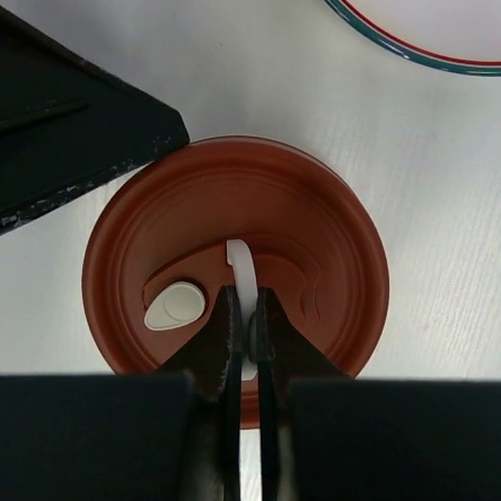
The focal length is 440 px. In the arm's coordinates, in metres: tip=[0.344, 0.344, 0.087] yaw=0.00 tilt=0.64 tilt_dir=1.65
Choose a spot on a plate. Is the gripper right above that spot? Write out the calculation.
Plate: at (483, 20)
Where the gripper would land: (261, 244)
Gap right in the image ≈ 0.094 m
Gap up in the image ≈ 0.099 m
Image right, in the arm's axes = (cos(yaw), sin(yaw)) = (cos(0.00), sin(0.00)) = (1.000, 0.000)
Image up, in the arm's axes = (-sin(yaw), cos(yaw)) = (0.000, 1.000)
Move = gap right · image right + gap up · image up = 0.094 · (1.000, 0.000) + 0.099 · (0.000, 1.000) = (0.094, 0.099) m
New position = tip + move = (0.344, 0.344) + (0.094, 0.099) = (0.438, 0.443) m
Distance to move = √(0.094² + 0.099²) = 0.137 m
Lined up (within 0.02 m)? 0.137 ≥ 0.02, so no
